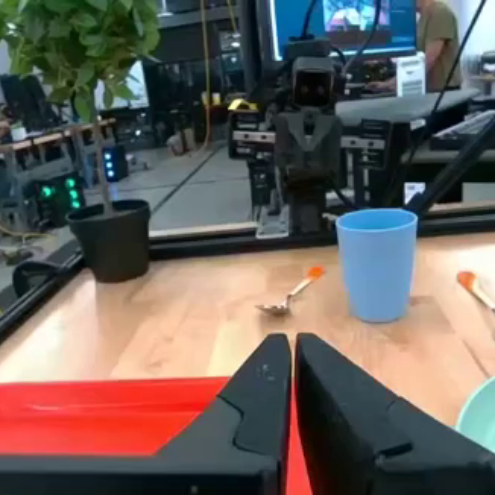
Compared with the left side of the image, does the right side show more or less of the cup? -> more
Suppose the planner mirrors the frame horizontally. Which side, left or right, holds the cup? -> left
